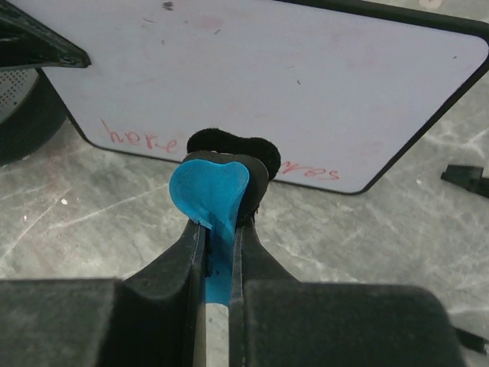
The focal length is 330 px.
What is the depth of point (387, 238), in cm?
34.2
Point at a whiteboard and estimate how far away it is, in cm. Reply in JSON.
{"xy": [325, 80], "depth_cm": 21.8}
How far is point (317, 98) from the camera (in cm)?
23.5
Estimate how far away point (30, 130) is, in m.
0.389
